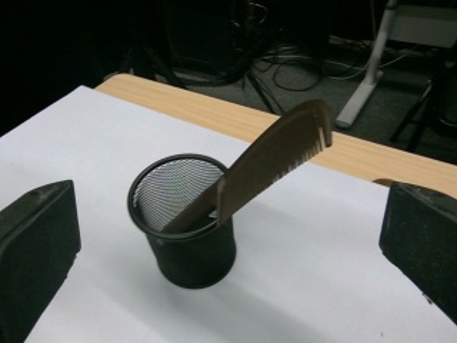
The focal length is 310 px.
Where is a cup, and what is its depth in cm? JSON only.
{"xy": [196, 253], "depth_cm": 24.9}
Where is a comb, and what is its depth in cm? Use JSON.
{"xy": [296, 137], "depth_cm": 17.9}
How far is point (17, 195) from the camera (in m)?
0.412
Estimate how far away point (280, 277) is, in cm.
29.4
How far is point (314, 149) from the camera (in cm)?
15.8
